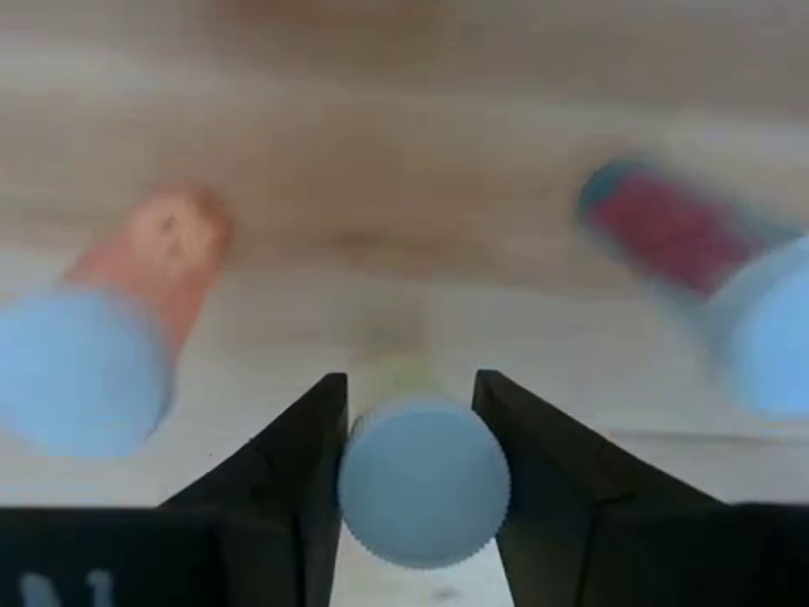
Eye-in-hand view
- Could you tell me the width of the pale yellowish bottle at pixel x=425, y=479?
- 2.5 centimetres
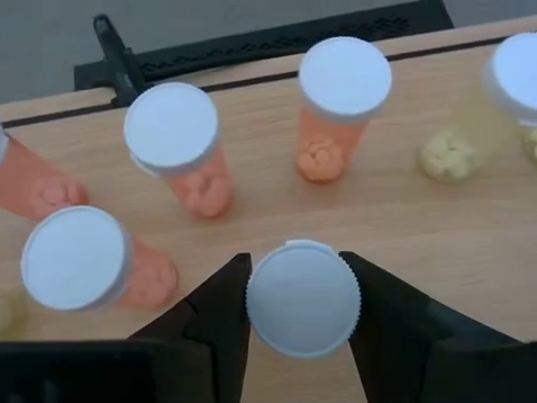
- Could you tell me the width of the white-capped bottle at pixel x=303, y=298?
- 2.7 centimetres
